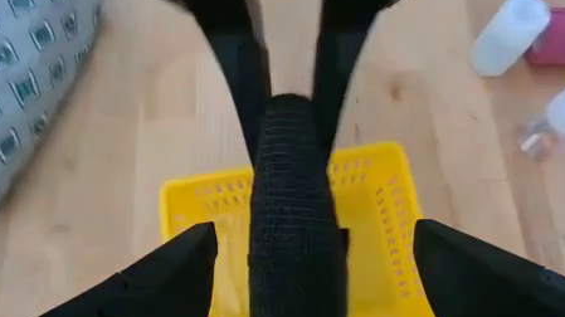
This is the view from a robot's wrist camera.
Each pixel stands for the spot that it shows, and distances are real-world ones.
- I'm wondering how far the point at [184, 277] is from the point at [404, 89].
- 0.282 metres.
- The point at [389, 122] is less than 0.2 metres from camera, true? Reply YES or NO.
- NO.
- closest to cam between the point at [365, 57] and the point at [287, 185]?
- The point at [287, 185].
- Checking: how far is the point at [501, 254] from my camera right now?
- 0.082 metres.
- quick q: the point at [404, 89] under 0.23 metres from the cam? Reply YES or NO.
- NO.
- Is the point at [184, 277] or is the point at [121, 38] the farther one from the camera?
- The point at [121, 38].
- Measure the straight-line distance from the point at [121, 38] to the point at [365, 57].
- 0.209 metres.
- How far apart are the point at [389, 122] and the point at [287, 185] in real space, point to point?
- 0.221 metres.
